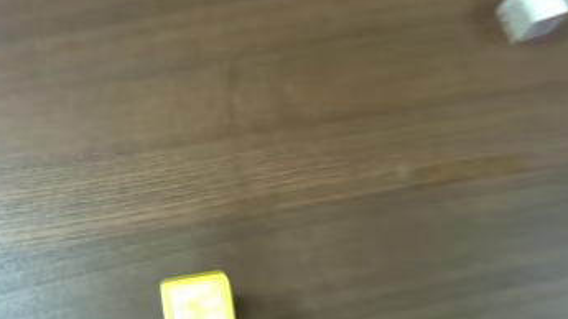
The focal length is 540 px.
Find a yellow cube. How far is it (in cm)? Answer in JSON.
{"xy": [195, 295], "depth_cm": 23.5}
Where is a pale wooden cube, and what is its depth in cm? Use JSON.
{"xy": [539, 2], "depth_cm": 35.9}
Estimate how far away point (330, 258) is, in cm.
33.8
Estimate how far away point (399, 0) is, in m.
0.380
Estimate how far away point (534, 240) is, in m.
0.355
